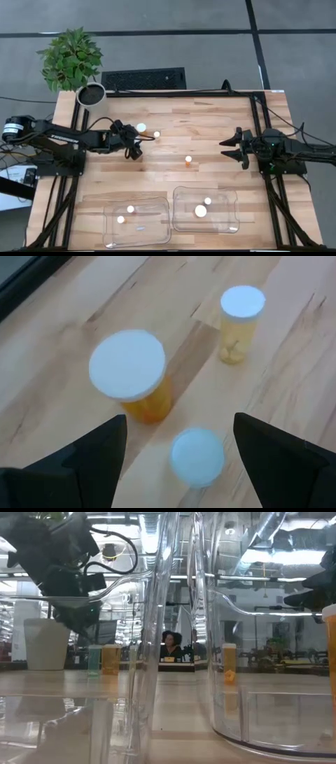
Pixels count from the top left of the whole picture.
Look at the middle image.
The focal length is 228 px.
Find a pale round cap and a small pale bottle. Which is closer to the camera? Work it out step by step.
Pale round cap: at (197, 456), depth ≈ 10.7 cm
Small pale bottle: at (242, 313), depth ≈ 13.6 cm
Compare the depths: 10.7 < 13.6
Closer: pale round cap
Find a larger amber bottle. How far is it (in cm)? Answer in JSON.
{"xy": [128, 371], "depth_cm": 12.8}
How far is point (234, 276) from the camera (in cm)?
23.1
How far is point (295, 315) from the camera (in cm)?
20.0
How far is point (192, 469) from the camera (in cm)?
10.4
